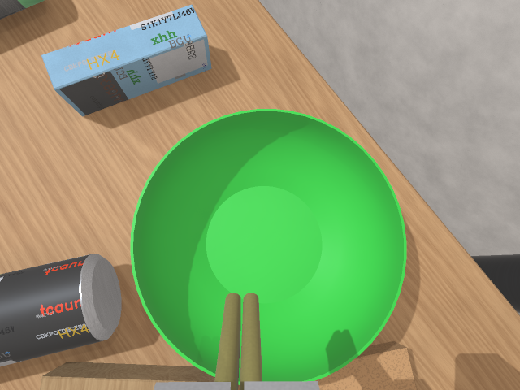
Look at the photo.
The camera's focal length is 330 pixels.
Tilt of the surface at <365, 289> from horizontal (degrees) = 59
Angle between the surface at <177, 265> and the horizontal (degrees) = 43
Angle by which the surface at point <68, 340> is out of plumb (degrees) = 41
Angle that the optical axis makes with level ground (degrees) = 78
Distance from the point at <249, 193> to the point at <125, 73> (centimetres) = 12
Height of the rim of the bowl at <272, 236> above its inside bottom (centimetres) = 5
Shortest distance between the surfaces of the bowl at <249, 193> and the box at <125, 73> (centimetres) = 7
